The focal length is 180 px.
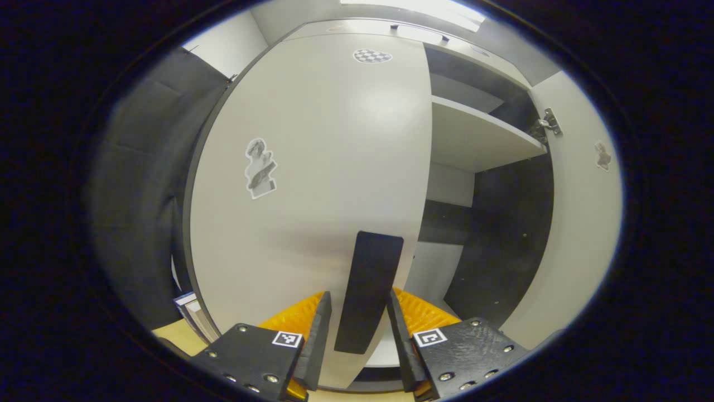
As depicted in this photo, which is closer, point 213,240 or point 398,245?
point 398,245

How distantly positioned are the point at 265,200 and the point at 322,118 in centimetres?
10.3

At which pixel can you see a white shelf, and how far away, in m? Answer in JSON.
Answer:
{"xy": [479, 134], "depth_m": 0.217}

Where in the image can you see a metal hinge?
(549, 123)

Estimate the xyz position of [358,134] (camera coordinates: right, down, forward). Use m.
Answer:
(0.003, -0.069, 0.148)

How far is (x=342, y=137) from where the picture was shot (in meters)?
0.15

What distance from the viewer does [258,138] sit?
5.99 inches

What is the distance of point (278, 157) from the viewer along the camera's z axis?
0.15m

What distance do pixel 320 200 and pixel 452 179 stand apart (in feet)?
1.38

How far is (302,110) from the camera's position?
5.95 inches

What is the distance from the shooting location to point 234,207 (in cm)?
15.1

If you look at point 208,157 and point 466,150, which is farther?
point 466,150

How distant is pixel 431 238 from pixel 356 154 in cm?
38.1

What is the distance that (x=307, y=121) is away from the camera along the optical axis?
0.15m

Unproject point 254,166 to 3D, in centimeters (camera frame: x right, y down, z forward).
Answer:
(-10.0, -4.1, 15.1)

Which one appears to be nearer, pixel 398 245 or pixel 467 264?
pixel 398 245

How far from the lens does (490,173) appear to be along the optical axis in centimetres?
35.7

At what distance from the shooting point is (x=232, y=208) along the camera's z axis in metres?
0.15

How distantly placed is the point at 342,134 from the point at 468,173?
44.7 cm
